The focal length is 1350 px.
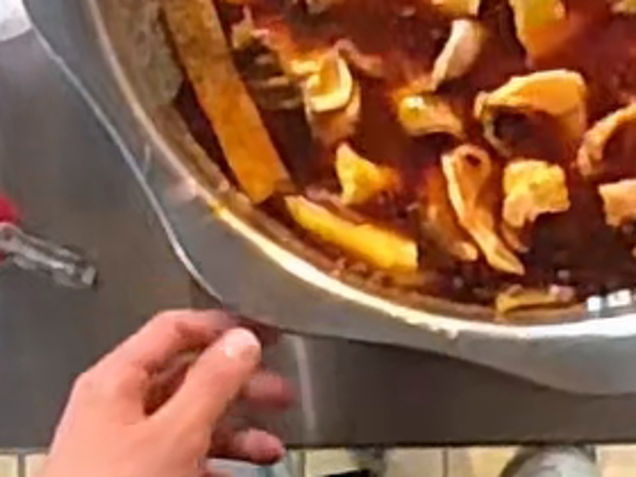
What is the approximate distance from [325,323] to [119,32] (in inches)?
6.00

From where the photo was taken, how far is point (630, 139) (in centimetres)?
56.5

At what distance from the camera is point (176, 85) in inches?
22.78

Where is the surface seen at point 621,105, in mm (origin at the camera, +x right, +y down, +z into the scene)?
(127, -56, 578)

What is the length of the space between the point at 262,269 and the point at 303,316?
0.081 feet

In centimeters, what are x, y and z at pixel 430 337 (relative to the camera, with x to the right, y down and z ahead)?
(4.4, 3.9, 52.7)

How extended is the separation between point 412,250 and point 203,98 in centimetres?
11.1

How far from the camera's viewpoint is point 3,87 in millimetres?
664

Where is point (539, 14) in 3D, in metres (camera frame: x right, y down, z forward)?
(0.093, -0.094, 0.577)

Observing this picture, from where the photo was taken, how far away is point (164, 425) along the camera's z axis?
48.7 centimetres

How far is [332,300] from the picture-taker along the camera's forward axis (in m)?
0.532

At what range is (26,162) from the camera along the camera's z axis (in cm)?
66.8

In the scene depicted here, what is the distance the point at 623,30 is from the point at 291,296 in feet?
0.602

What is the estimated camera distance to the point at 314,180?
1.887 ft

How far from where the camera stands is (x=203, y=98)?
58.0cm

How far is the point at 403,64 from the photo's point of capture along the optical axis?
22.77 inches

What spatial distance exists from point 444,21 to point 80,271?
206 millimetres

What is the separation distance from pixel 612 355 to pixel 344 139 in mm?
143
